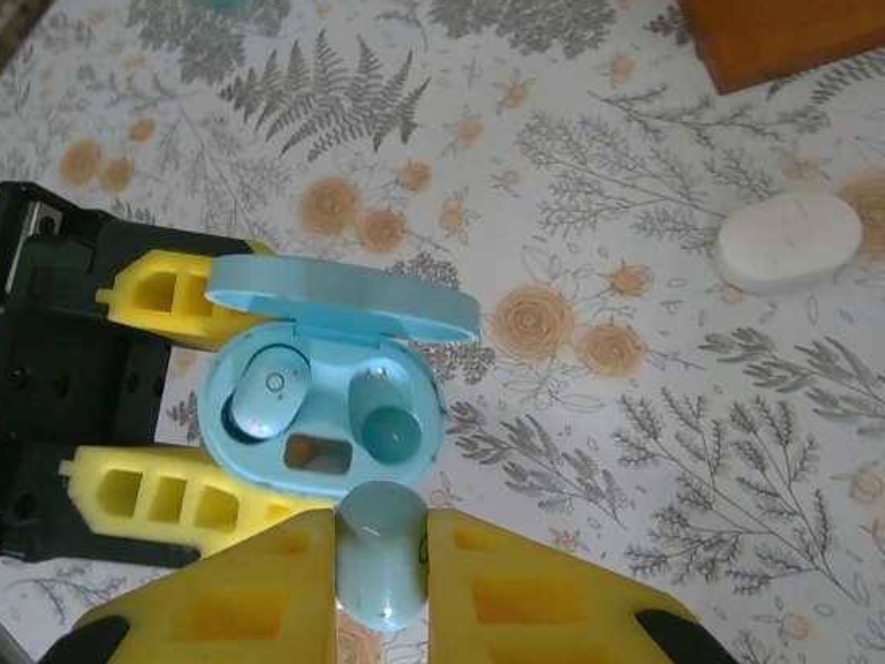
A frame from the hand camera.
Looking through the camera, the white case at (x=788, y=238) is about 28.8 cm away.
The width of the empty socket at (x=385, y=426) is 1.4 cm.
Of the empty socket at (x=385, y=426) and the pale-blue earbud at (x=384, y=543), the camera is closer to the pale-blue earbud.
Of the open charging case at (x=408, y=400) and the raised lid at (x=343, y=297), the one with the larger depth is the open charging case.
